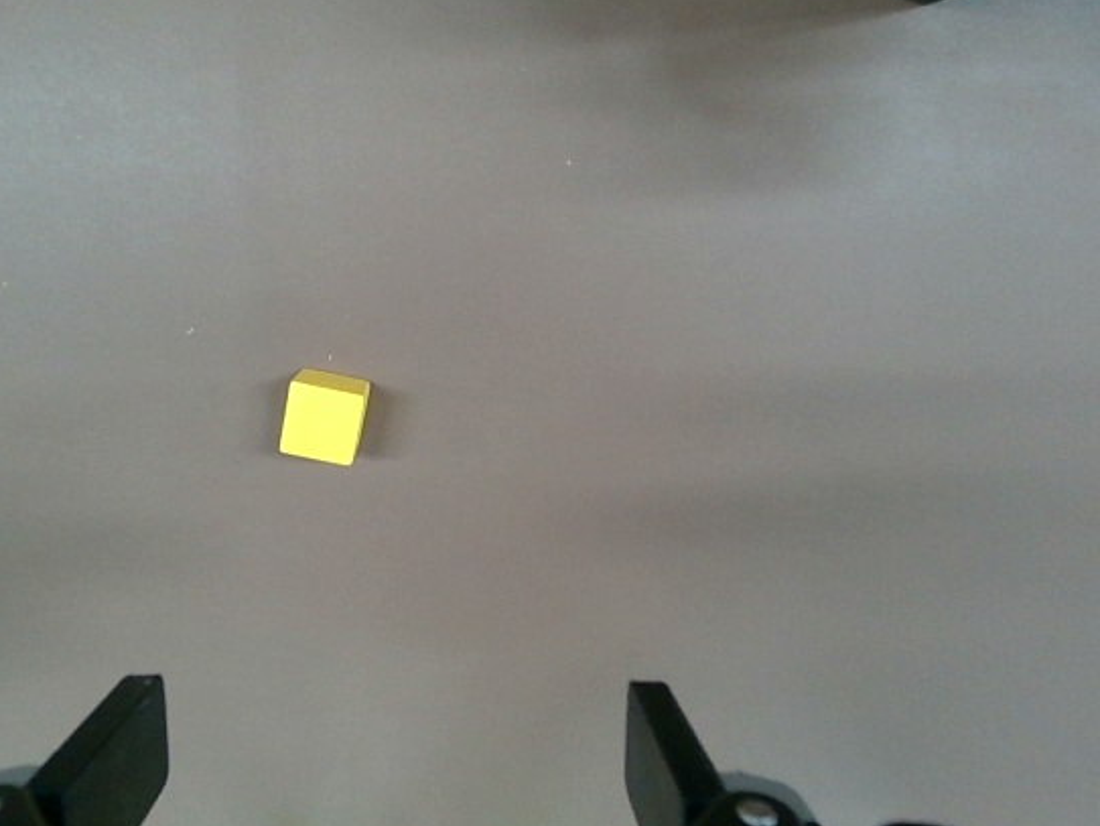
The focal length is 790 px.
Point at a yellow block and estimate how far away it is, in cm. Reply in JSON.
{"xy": [325, 406], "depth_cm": 51.5}
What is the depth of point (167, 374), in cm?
55.8
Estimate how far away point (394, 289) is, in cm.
54.5
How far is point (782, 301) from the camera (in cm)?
55.0
